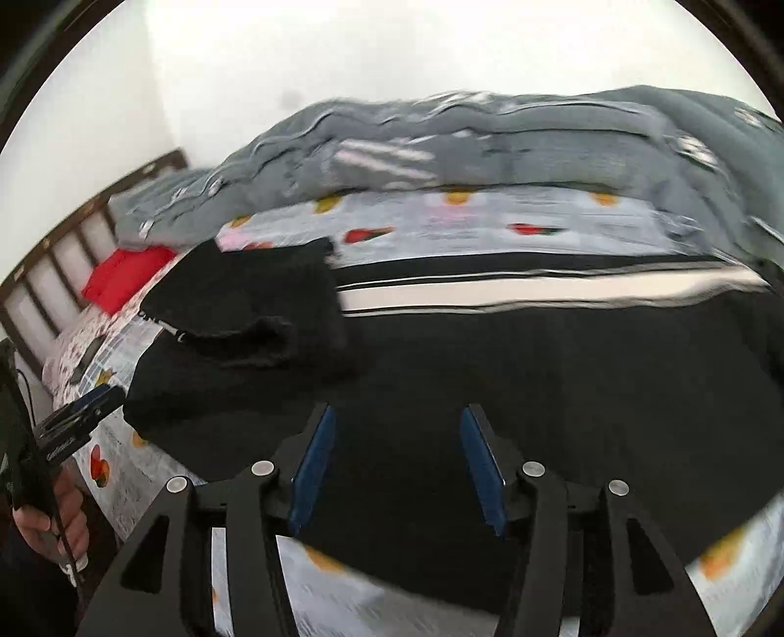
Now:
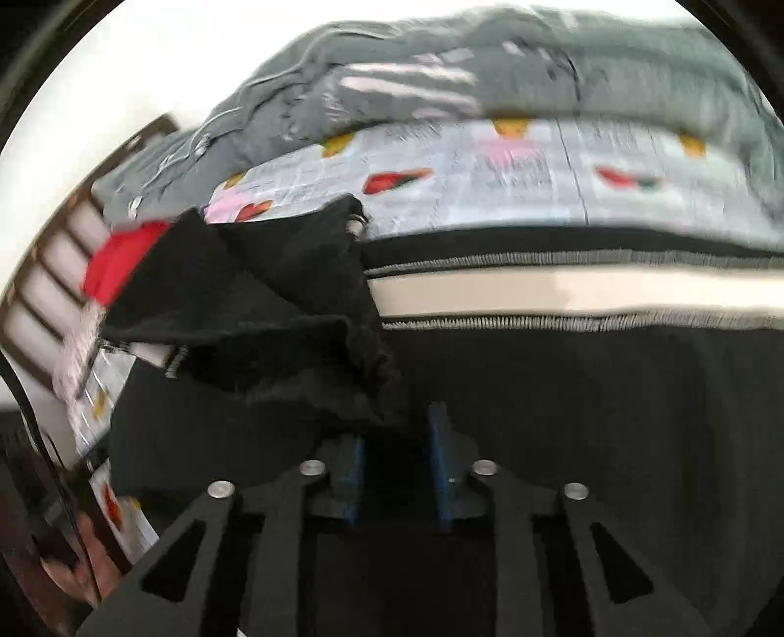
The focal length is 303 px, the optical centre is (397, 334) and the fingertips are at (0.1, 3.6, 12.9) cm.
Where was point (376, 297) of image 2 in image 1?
[344, 297]
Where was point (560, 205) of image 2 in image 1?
[481, 248]
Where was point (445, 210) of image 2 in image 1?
[398, 253]
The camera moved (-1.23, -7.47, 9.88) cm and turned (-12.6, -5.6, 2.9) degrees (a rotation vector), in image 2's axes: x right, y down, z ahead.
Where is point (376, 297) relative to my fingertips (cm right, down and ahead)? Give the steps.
In image 1: (344, 297)
Lens distortion: small
Without the rotation = (344, 297) rotated by (12.6, 5.6, -2.9) degrees = (369, 229)
Parallax in y = 229 − 297 = -68 px
Pixels from centre = 229 − 334 = -105 px
Depth = (focal length × move down − pixels from centre × move ahead) / parallax = (303 × (-7.47) − (-105) × 9.88) / (-68) = (-2263.41 − (-1037.4)) / (-68) = -1226.01 / (-68) = 18.0 cm
Right of the camera = (x − centre x) × depth / focal length = (376 − 397) × 18.0 / 303 = -1.2 cm
Down from the camera = (y − centre y) × depth / focal length = (297 − 334) × 18.0 / 303 = -2.2 cm
From the fingertips = (right, down, depth) − fingertips = (-1.2, -2.2, 18.0) − (0.1, 3.6, 12.9) = (-1.3, -5.8, 5.1) cm
Between the fingers? no
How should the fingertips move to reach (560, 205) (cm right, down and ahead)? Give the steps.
In image 1: (481, 248)
Lens distortion: too large to triangulate
Depth ≈ 20.9 cm
Right of the camera ≈ 13.6 cm
Down from the camera ≈ -10.7 cm
From the fingertips = (right, down, depth) − fingertips = (13.6, -10.7, 20.9) − (0.1, 3.6, 12.9) = (13.5, -14.3, 8.0) cm
Between the fingers? no
